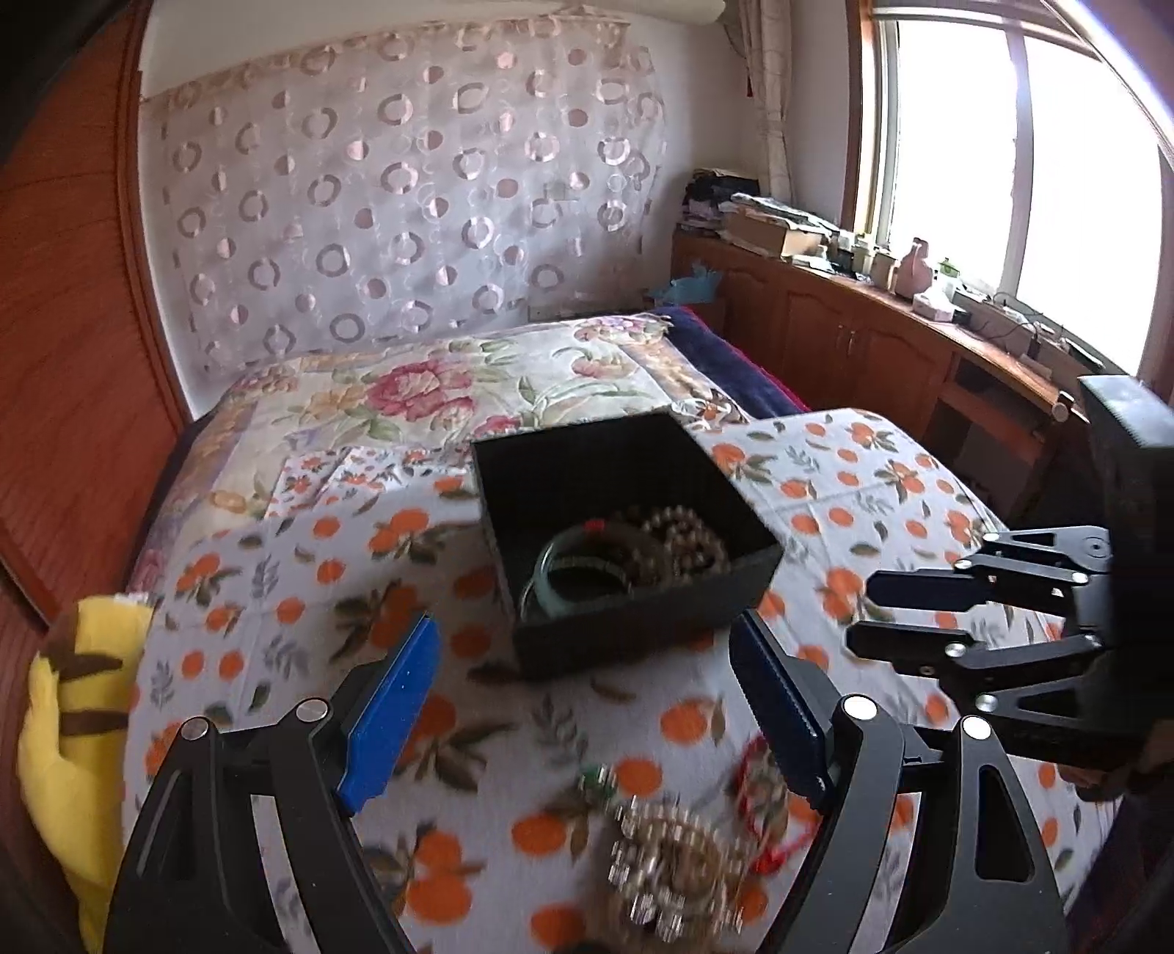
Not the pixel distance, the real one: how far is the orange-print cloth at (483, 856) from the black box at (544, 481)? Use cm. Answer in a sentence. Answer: The distance of the orange-print cloth at (483, 856) from the black box at (544, 481) is about 20.4 centimetres.
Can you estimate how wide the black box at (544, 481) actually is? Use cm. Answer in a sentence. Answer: The true width of the black box at (544, 481) is 14.1 centimetres.
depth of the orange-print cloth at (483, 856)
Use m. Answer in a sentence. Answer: The orange-print cloth at (483, 856) is at a depth of 0.135 metres.
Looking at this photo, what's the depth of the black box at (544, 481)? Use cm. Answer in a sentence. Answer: From the lens, the black box at (544, 481) is about 27.0 centimetres away.
